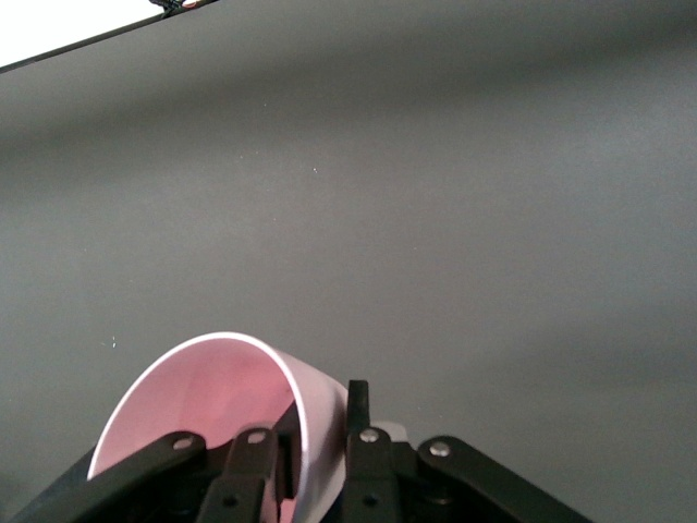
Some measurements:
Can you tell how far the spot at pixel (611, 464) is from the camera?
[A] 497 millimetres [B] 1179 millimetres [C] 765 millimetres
A
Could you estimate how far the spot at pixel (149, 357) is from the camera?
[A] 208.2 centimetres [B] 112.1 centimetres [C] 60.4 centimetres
C
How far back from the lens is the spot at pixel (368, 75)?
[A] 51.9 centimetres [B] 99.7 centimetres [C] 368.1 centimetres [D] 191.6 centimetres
A
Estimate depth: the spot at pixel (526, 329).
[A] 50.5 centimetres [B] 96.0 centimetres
A
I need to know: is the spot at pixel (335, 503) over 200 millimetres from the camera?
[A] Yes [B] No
B
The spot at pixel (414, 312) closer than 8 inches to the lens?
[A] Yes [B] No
B
